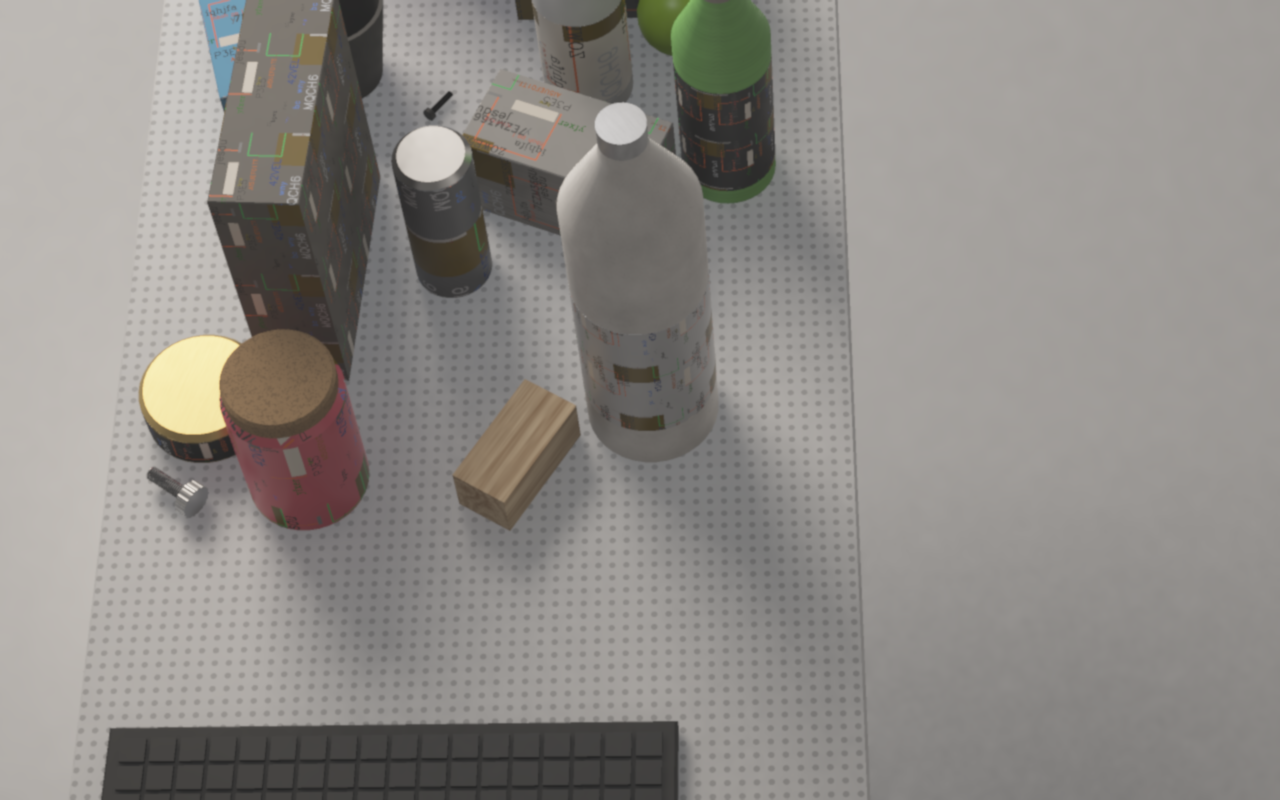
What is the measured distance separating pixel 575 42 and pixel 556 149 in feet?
0.273

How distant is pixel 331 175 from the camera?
1.840 metres

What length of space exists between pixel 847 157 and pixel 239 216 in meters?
1.255

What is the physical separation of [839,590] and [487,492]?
23.5 centimetres

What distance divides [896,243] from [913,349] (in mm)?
128

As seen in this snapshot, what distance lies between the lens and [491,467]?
1834 mm

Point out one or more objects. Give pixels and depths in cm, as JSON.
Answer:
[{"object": "can", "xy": [442, 210], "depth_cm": 185.9}]

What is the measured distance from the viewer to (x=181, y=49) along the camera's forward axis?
6.834 ft

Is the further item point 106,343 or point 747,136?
point 106,343

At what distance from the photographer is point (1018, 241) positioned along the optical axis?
285.2cm

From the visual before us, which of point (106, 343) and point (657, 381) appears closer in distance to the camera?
point (657, 381)

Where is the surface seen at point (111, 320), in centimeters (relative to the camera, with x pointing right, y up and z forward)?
(-53.6, 8.1, 287.2)

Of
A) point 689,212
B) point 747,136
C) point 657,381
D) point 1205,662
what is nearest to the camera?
point 689,212

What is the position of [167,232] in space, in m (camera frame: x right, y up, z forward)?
(-0.333, 0.118, 1.996)

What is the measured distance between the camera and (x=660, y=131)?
1.922 metres

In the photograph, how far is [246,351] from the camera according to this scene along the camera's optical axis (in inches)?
70.13

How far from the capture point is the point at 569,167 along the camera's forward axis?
1.911m

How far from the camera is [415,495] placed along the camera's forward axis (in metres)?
1.871
